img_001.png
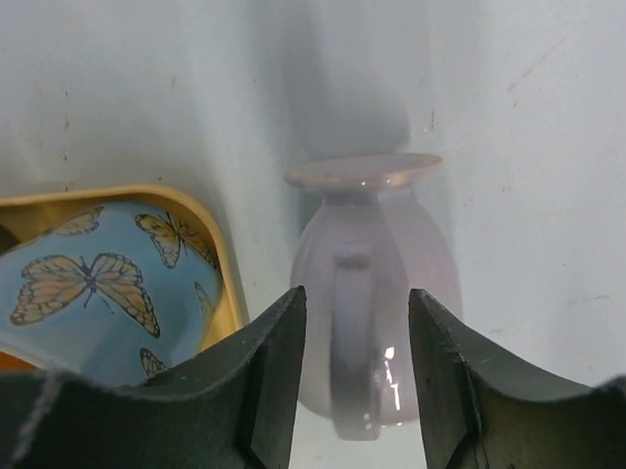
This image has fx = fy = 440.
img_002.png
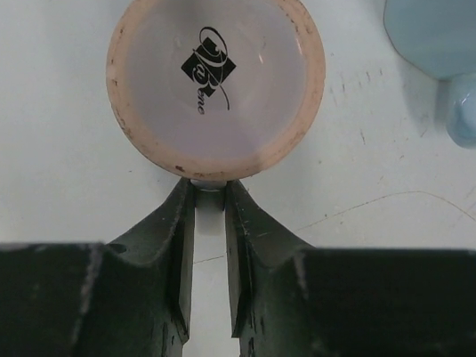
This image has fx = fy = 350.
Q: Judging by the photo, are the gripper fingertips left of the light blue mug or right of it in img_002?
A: Left.
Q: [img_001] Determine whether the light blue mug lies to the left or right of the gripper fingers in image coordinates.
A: Left.
